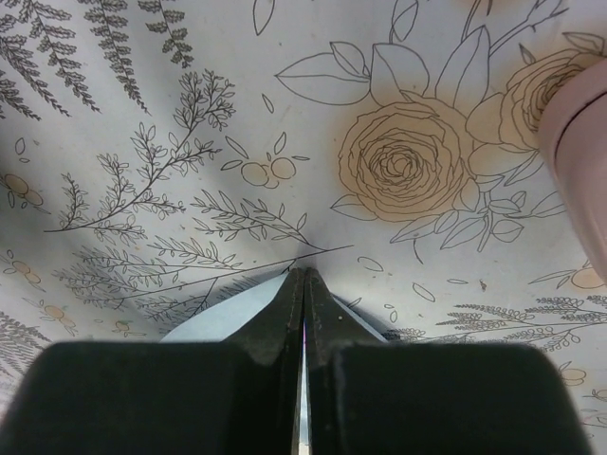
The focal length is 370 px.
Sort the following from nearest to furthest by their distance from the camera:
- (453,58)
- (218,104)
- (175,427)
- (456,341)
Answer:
1. (175,427)
2. (453,58)
3. (218,104)
4. (456,341)

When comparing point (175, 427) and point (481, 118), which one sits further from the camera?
point (481, 118)

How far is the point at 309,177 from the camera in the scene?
0.400 ft

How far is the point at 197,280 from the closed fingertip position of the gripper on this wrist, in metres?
0.051

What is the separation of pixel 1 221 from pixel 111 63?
0.111 meters

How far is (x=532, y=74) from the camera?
9.0 centimetres

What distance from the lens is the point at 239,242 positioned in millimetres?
147

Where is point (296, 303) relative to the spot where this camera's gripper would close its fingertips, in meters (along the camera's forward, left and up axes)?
(-0.045, 0.001, -0.001)

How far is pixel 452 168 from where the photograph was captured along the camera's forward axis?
11.0cm

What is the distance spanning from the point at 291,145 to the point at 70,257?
13.0 centimetres

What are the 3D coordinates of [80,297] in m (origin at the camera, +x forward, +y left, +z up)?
(0.197, 0.122, -0.035)

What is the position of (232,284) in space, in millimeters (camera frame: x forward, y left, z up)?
(165, 33, -24)

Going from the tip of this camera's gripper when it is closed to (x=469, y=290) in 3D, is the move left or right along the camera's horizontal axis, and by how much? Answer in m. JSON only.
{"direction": "right", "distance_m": 0.063}

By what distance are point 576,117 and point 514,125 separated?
0.062ft

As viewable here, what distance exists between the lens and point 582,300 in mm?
132

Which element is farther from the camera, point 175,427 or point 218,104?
point 218,104

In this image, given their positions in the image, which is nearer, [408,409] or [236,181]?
[408,409]

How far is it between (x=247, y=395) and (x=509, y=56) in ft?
0.314

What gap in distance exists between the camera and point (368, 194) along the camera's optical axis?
12.2cm

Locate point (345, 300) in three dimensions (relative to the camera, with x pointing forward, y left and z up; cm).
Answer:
(15.7, -1.6, -2.9)

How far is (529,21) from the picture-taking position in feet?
0.275

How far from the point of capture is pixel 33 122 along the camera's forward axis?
0.425 feet

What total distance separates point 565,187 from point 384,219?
0.054 metres

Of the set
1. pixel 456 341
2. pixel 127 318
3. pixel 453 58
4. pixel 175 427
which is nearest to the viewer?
pixel 175 427

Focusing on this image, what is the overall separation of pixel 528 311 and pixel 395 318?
0.050 meters

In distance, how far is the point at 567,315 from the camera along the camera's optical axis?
13.8cm

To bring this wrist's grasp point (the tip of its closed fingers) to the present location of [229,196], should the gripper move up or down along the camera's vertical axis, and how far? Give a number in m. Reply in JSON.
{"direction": "up", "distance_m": 0.032}
